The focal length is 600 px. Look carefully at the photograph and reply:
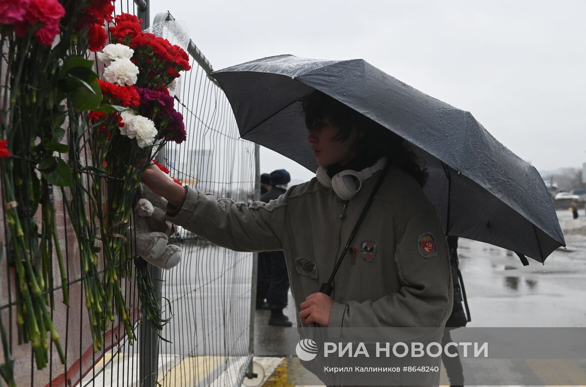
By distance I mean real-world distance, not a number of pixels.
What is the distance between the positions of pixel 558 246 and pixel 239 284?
3.25m

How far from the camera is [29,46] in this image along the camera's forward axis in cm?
127

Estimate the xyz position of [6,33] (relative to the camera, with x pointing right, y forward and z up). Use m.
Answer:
(-0.59, 1.25, 0.33)

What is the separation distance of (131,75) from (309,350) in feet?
4.13

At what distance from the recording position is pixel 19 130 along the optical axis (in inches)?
51.4

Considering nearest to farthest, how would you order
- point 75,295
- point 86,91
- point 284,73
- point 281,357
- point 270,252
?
point 86,91, point 75,295, point 284,73, point 281,357, point 270,252

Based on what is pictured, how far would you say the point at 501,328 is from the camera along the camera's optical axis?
736cm

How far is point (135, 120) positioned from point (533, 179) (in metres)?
1.57

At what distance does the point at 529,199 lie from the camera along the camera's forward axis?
7.05 ft

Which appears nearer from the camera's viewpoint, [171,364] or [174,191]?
[174,191]

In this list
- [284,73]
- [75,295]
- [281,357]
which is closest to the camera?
[75,295]

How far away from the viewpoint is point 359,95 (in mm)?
2008

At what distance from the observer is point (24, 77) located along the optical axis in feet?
4.36

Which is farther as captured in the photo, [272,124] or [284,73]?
[272,124]

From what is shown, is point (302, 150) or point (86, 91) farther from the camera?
point (302, 150)

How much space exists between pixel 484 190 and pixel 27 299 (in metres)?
1.73

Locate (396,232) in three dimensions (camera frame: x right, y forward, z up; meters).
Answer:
(0.38, 2.22, -0.14)

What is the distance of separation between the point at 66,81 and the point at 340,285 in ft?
4.20

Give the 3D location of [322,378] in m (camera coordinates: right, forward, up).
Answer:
(0.12, 2.42, -0.75)

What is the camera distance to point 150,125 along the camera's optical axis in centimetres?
179

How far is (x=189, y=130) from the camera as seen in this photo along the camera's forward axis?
3.06 m

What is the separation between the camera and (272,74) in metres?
2.48

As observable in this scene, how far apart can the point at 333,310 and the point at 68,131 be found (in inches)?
42.8
